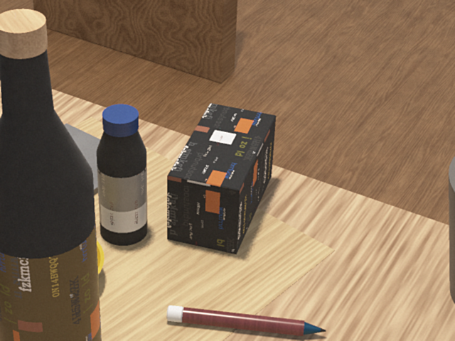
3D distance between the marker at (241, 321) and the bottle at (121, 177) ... 15.7 centimetres
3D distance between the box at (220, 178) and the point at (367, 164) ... 125.9 centimetres
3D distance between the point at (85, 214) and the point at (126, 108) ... 20.6 centimetres
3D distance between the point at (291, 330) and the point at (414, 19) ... 192.3 centimetres
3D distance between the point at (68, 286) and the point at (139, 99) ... 160.2 centimetres
